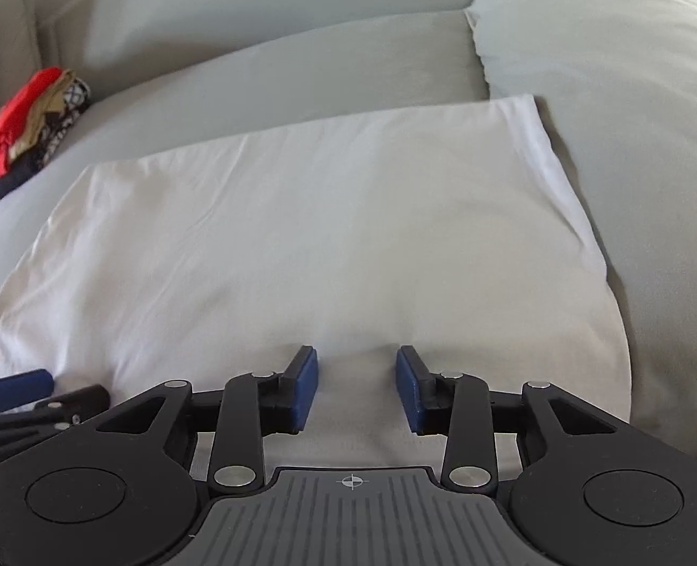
Question: Judging by depth only, is the surface at (257, 144) nearer to the viewer than the surface at (459, 279)? Reply YES or NO.
Answer: NO

Question: Judging by depth only, is the surface at (77, 387) nearer to the viewer than the surface at (390, 65)? Reply YES or NO.
Answer: YES

Question: Judging by depth only, is the surface at (274, 390) nearer to the viewer than the surface at (679, 136)? Reply YES or NO.
Answer: YES

Question: From this vantage point, how far off is the surface at (263, 401)? Measure in cm. Number only.
Answer: 9.3

Question: How far is the surface at (459, 279) located from the surface at (263, 401)? Measure in cm. Number only.
Answer: 11.1

